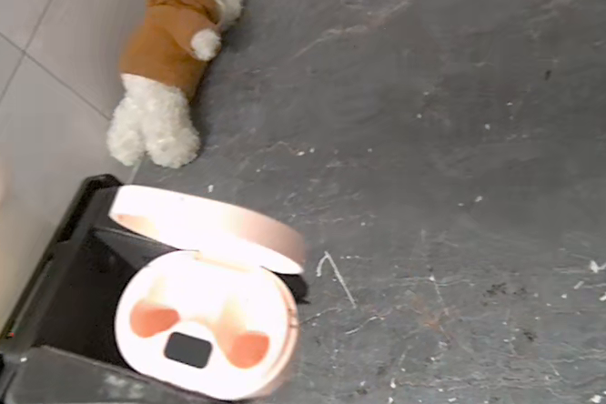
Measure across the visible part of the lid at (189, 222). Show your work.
True size ≈ 6.2 cm
Opposite edges: (111, 203), (305, 252)
Size in the image = sqrt((305 - 111)^2 + (252 - 203)^2) = 200 px
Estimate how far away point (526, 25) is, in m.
0.582
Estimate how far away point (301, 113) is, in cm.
71.1
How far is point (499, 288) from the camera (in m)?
0.503
